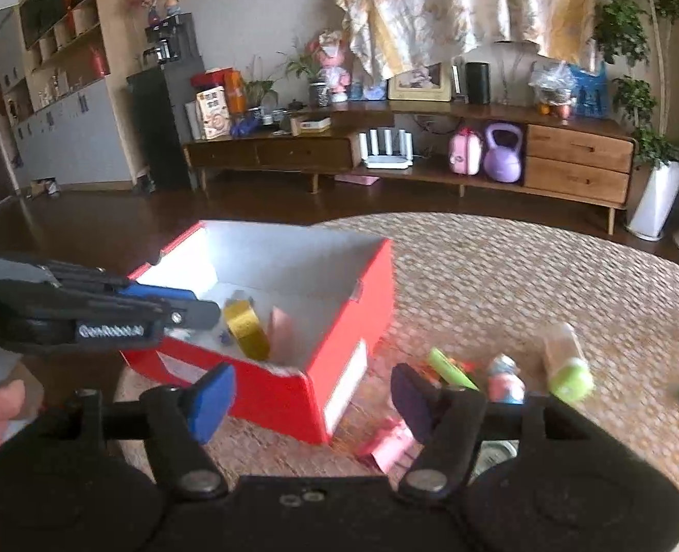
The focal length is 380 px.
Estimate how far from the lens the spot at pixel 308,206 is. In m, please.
2.022 meters from the camera.

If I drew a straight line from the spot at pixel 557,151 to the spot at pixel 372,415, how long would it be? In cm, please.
Somewhere around 155.6 centimeters.

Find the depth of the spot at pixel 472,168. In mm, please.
Approximately 1670 millimeters.

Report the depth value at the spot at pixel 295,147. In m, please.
Depth: 1.980 meters.

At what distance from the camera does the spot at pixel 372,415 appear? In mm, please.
About 361 millimeters.

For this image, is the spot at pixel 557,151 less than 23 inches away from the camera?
No.

